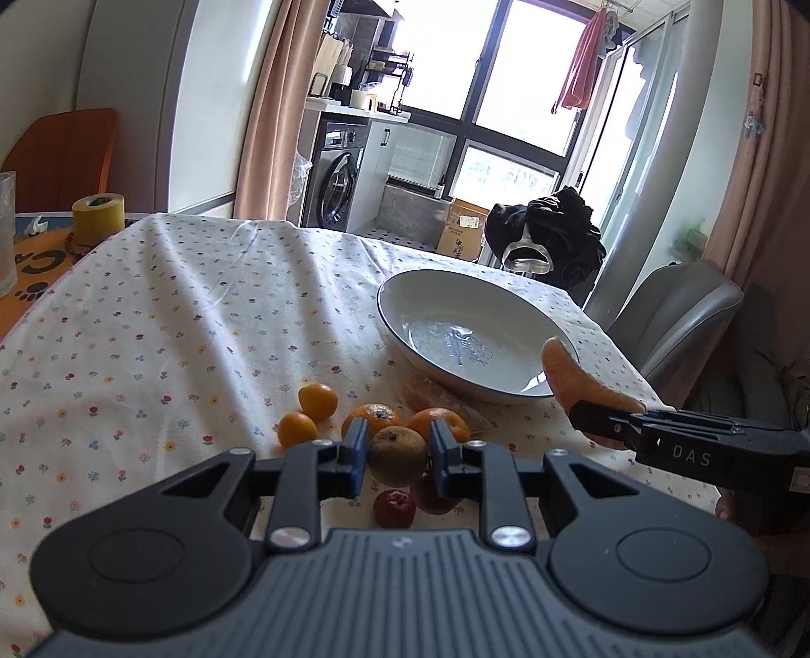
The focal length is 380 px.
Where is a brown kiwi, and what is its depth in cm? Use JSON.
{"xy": [398, 451], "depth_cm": 13.1}
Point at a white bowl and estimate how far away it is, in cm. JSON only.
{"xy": [468, 332], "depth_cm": 39.5}
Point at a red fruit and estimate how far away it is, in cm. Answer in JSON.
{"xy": [395, 510], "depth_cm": 18.9}
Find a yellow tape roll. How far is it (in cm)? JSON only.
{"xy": [99, 213], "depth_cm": 34.3}
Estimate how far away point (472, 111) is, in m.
2.384
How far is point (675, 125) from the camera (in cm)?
89.4
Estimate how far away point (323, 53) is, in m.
1.284
